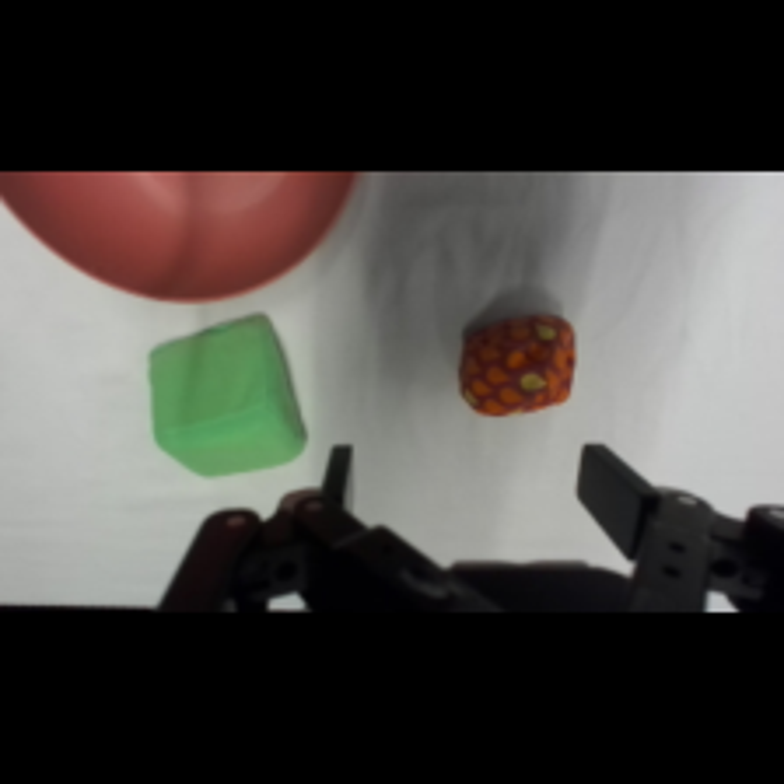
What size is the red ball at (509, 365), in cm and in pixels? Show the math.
True size ≈ 6.3 cm
Endpoints: (460, 365), (572, 365)
Apparent size = 572 - 460 = 112 px
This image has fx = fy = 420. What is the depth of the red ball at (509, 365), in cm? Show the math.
Depth = focal length × true size / apparent size = 420 × 6.3 / 112 = 23.6 cm
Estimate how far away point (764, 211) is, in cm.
25.2
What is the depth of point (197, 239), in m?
0.24
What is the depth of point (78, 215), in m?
0.21
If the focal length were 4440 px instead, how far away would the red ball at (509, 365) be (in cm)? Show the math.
Depth = focal length × true size / apparent size = 4440 × 6.3 / 112 = 249.8 cm
